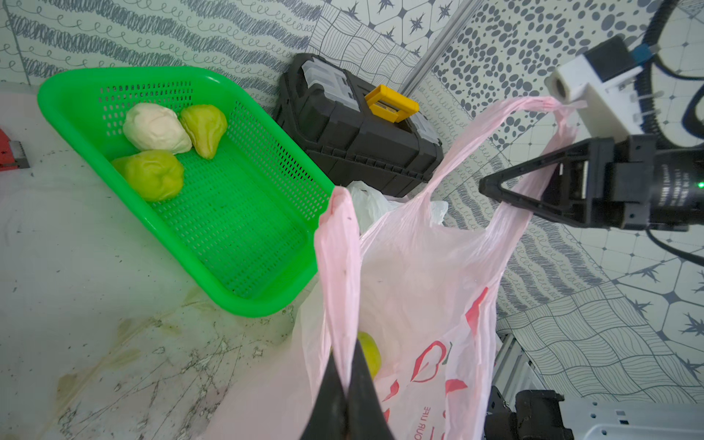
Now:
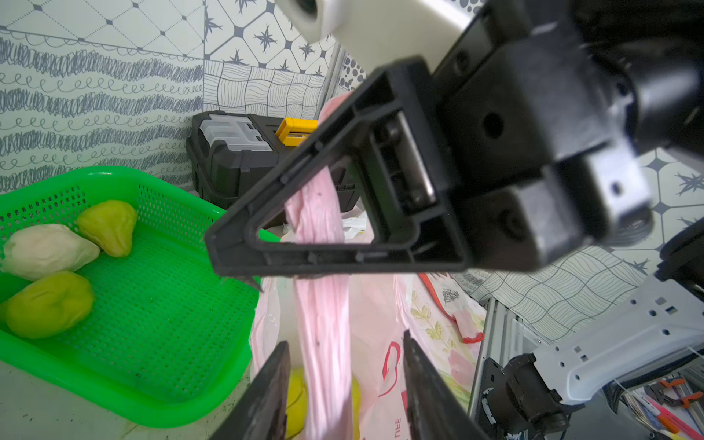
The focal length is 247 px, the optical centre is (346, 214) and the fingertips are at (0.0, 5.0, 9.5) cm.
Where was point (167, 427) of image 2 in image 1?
[223, 308]
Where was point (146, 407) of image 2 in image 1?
[214, 283]
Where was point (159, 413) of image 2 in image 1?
[220, 294]
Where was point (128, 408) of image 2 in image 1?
[202, 277]
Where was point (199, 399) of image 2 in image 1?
[247, 302]
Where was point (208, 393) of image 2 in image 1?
[253, 303]
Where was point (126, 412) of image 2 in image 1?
[199, 279]
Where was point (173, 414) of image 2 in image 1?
[229, 300]
